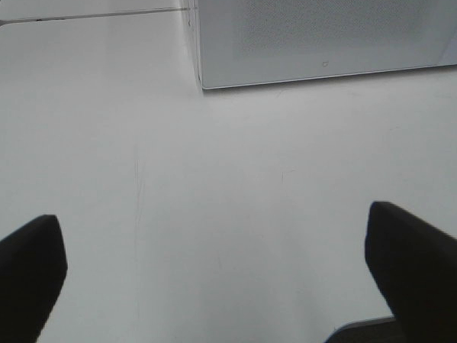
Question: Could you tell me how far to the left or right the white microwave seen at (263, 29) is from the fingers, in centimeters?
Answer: Right by 6.3 centimeters

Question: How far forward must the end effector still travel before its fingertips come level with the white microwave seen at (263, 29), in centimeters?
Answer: 38.5 centimeters

